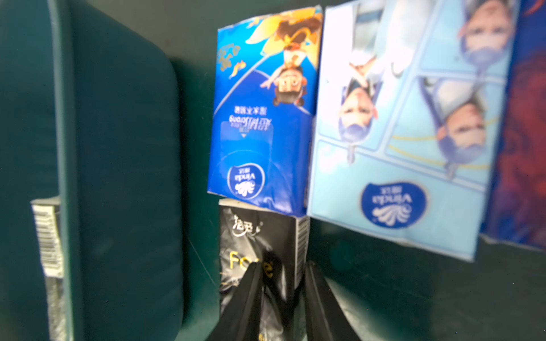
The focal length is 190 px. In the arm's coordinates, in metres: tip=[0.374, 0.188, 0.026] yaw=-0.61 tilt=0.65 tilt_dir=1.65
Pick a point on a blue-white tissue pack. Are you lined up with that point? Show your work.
Blue-white tissue pack: pixel (416, 59)
Spot straight below the gripper: (276, 277)
Error right in the picture ~ 0.055 m
Error up in the picture ~ 0.081 m
Picture right, in the arm's axes = (cos(yaw), sin(yaw)) = (cos(-0.61), sin(-0.61)) = (0.820, -0.573)
Picture up, in the arm's axes = (-sin(yaw), cos(yaw)) = (0.573, 0.820)
Move = error right * picture right + error up * picture up = 0.055 * (0.820, -0.573) + 0.081 * (0.573, 0.820) = (0.092, 0.035) m
Goal = tip + move = (0.374, 0.188) + (0.092, 0.035) = (0.466, 0.223) m
Length of the move = sqrt(0.092**2 + 0.035**2) = 0.098 m
Lined up (within 0.02 m)? 0.098 >= 0.02, so no
